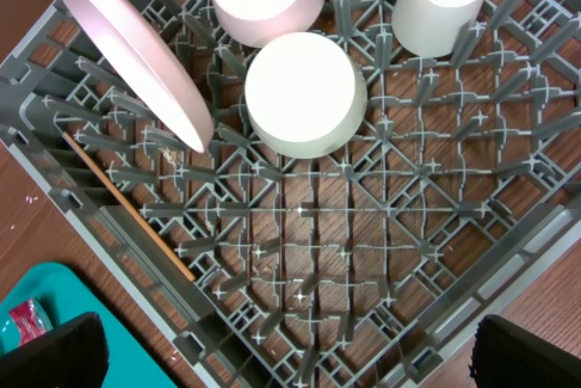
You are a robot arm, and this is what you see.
Operator: How far left or right should I steer the arm to line up with the teal tray at (137, 387)?
[A] right: 18.1cm
[B] left: 18.1cm
Robot: [B]
Operator: How far must the jaws travel forward to reach the level of the teal tray at (137, 387)?
[A] 24.6cm
[B] 99.4cm
[C] 199.8cm
[D] 49.4cm
Robot: [A]
Operator: What's the remaining forward stroke to the dish rack at (354, 250)?
[A] 27.9cm
[B] 7.8cm
[C] 11.9cm
[D] 18.2cm
Robot: [A]
Operator: what sideways move puts the gripper in line with the dish rack at (354, 250)?
[A] left: 6.8cm
[B] right: 6.8cm
Robot: [B]
Operator: To point directly at the teal tray at (137, 387), which way does the arm need to shift in the wrist camera view, upward or downward?
[A] up
[B] down
Robot: [B]
